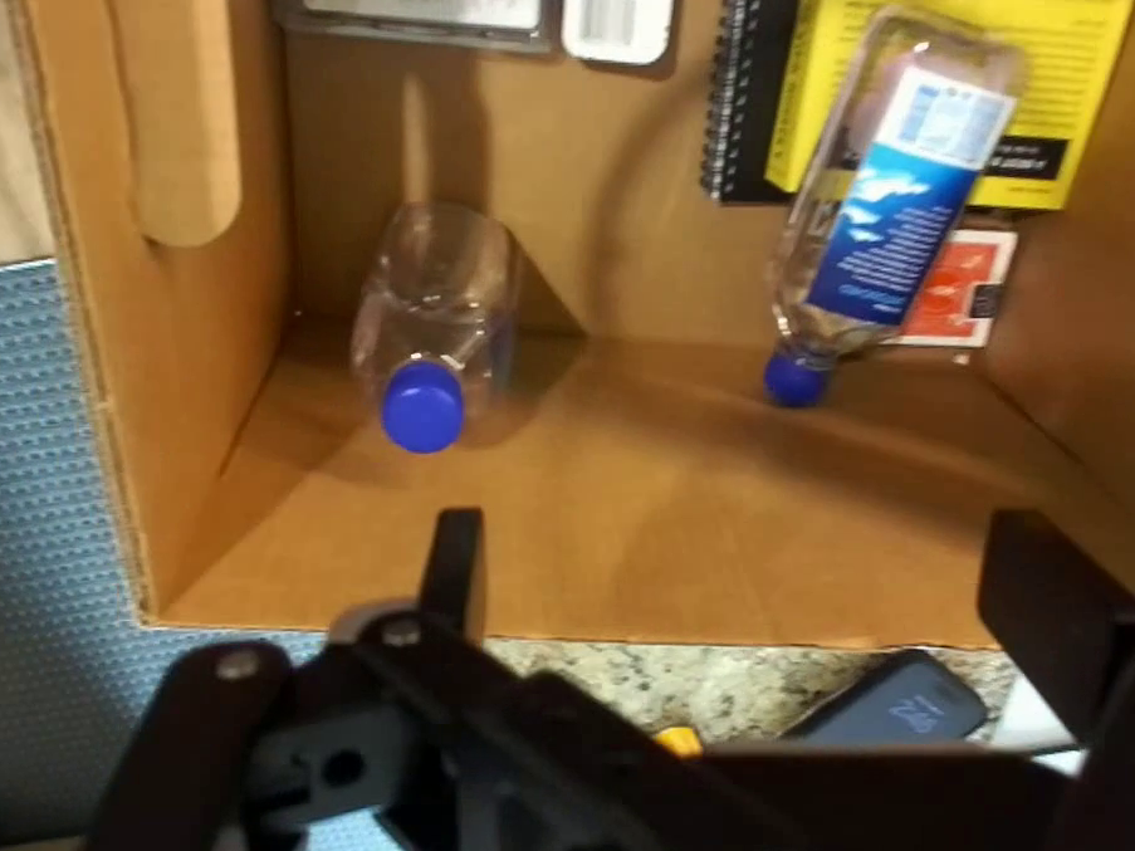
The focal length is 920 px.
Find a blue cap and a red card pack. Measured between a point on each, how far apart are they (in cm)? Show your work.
Blue cap: at (424, 410), depth: about 33.5 cm
Red card pack: at (958, 296), depth: about 48.3 cm
Difference in the image plane: about 26.6 cm
Depth difference = 48.3 - 33.5 = 14.8 cm
Straight-line distance = sqrt(difference in the image plane^2 + depth difference^2) = sqrt(26.6^2 + 14.8^2) = 30.4 cm
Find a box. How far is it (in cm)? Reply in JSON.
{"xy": [612, 552], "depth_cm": 32.8}
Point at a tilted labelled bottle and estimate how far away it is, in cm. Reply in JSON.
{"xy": [888, 240], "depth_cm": 39.3}
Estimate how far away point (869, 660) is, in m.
0.510
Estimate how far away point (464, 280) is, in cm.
42.1
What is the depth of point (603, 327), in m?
0.517
